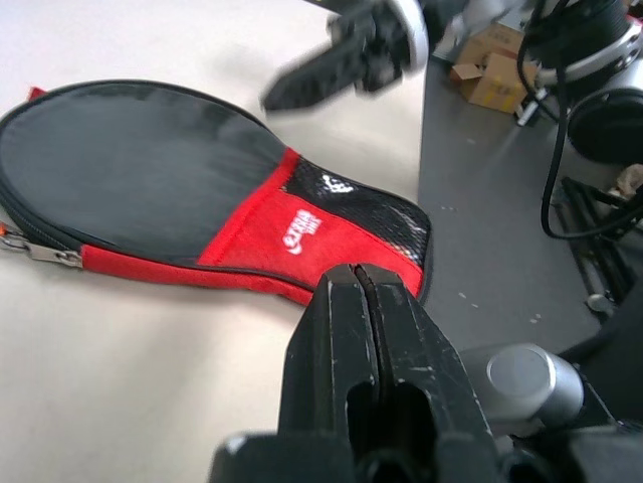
please estimate depth for the case at (300,223)
Roughly is fine.
That's 235 millimeters.
Which one is deeper in the image, the surface at (69,93) or the surface at (176,336)?
The surface at (69,93), I'd say.
Is the surface at (556,43) out past 100 millimeters from the camera? (yes/no)
yes
Are the camera and the surface at (593,118) more than 560 millimeters apart? (yes/no)
no
How much distance separates the camera from the surface at (55,245)? Roughly is fine.
Its depth is about 192 millimeters.
